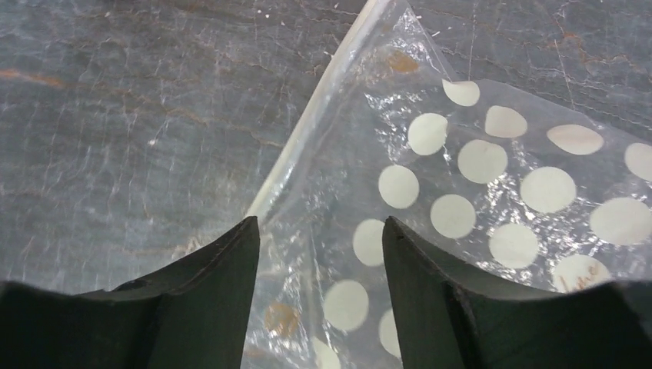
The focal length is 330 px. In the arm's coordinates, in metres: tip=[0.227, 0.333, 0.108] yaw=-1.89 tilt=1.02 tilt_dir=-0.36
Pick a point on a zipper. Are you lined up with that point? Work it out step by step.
Zipper: pixel (307, 131)
Going straight down, the gripper lands at: (315, 225)
Gap right in the image ≈ -0.005 m
Gap up in the image ≈ 0.064 m
Image right, in the arm's axes = (cos(yaw), sin(yaw)) = (cos(-1.89), sin(-1.89)) = (-0.314, -0.949)
Image up, in the arm's axes = (-sin(yaw), cos(yaw)) = (0.949, -0.314)
Move = gap right · image right + gap up · image up = -0.005 · (-0.314, -0.949) + 0.064 · (0.949, -0.314) = (0.062, -0.015) m
New position = tip + move = (0.227, 0.333) + (0.062, -0.015) = (0.289, 0.318) m
Length of the move = √(0.062² + (-0.015)²) = 0.064 m
Lined up (within 0.02 m)? 0.064 ≥ 0.02, so no
